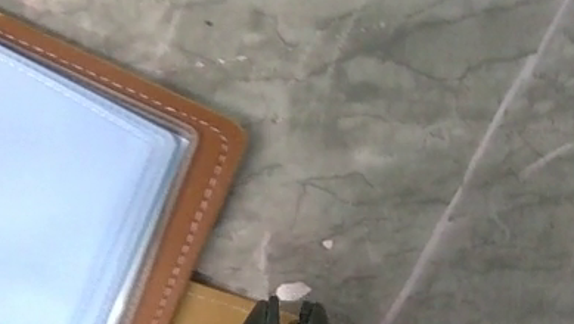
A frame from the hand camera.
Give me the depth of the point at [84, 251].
It's roughly 0.151 metres from the lens.

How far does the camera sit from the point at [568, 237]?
Somewhere near 0.158 metres.

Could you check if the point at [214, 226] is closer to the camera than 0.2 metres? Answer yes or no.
Yes.

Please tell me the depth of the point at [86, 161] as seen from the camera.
I'd say 0.147 metres.

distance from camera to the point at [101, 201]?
Close to 0.149 metres.

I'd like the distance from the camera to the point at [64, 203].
The point at [64, 203] sits about 0.149 metres away.

